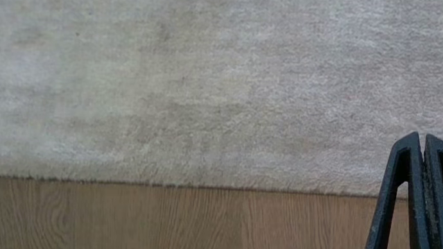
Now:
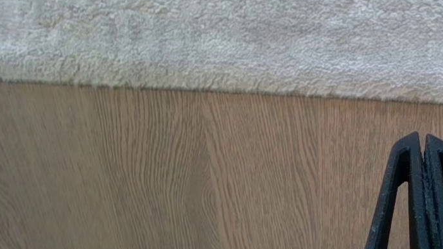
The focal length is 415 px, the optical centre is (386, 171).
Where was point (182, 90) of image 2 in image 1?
[230, 189]
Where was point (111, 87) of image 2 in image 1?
[176, 186]
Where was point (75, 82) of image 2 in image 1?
[150, 182]
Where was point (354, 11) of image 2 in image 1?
[362, 133]
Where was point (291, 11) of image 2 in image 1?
[318, 132]
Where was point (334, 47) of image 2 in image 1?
[348, 157]
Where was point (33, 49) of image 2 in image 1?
[127, 158]
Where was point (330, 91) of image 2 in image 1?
[343, 189]
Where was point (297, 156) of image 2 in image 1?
[313, 243]
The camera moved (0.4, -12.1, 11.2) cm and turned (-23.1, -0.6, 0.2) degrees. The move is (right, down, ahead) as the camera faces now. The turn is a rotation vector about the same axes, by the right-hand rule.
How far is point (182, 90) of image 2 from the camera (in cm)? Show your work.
Match in image 1: (230, 189)
Lens distortion: small
Without the rotation = (230, 189) rotated by (23.1, 0.6, -0.2) degrees = (225, 16)
Shift in y = 16 - 90 = -74 px
Pixels from centre = 16 - 171 = -155 px
Depth = (focal length * move down - pixels from centre * move ahead) / shift = (415 * (-12.1) - (-155) * 11.2) / (-74) = (-5021.5 - (-1736)) / (-74) = -3285.5 / (-74) = 44.4 cm
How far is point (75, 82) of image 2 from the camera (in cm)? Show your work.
Match in image 1: (150, 182)
Lens distortion: too large to triangulate
Depth by eye ≈ 44.7 cm
